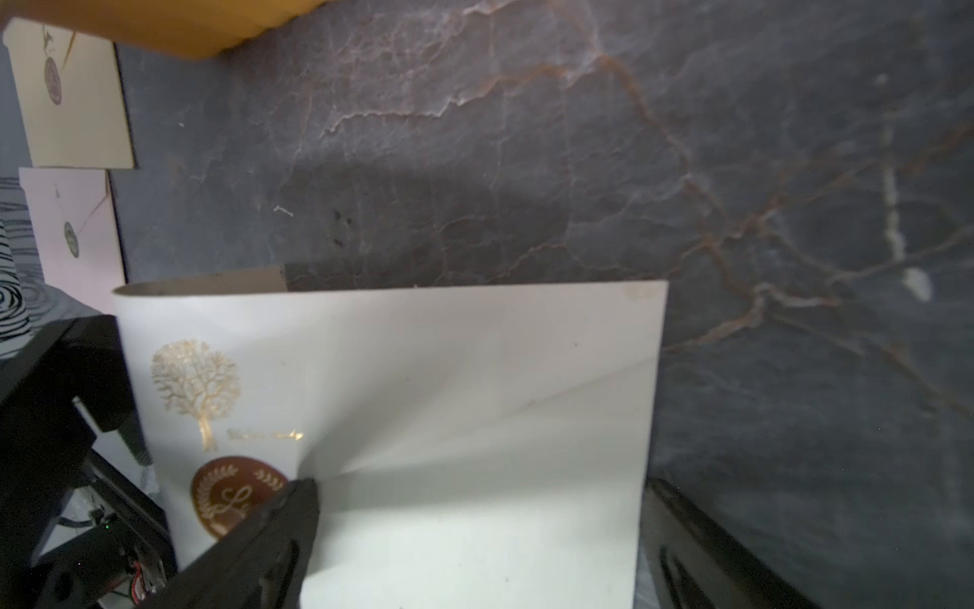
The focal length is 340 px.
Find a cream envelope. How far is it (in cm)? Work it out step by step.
Pixel: (458, 407)
Edges: (148, 443), (647, 446)
Span in the image = √((647 - 148)² + (446 - 443)²) = 499 px
Actual span ≈ 14.3 cm
Distance = focal length × actual span / span in the image = 340 × 14.3 / 499 = 9.7 cm
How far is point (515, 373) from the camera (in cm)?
9.4
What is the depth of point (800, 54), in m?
0.07
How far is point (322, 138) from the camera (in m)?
0.13
